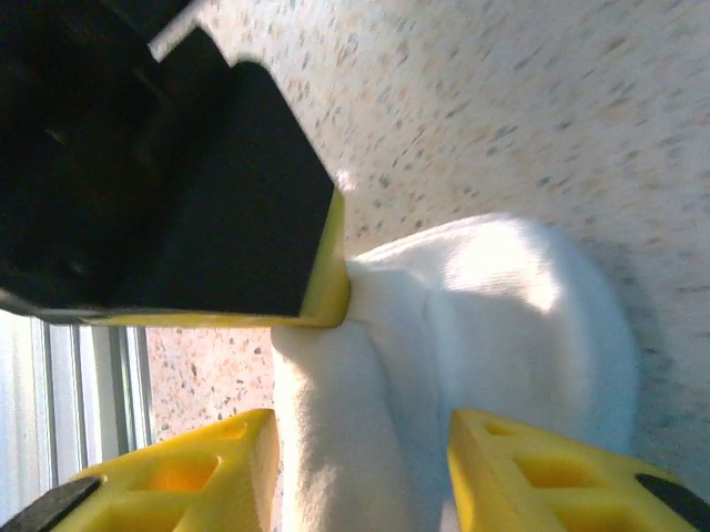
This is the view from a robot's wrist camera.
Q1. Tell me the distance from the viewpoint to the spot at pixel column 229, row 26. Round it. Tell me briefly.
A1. It's 0.19 m away.

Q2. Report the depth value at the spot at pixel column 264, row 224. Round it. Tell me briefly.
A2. That's 0.09 m.

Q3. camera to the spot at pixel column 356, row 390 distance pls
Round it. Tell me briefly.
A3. Around 0.11 m.

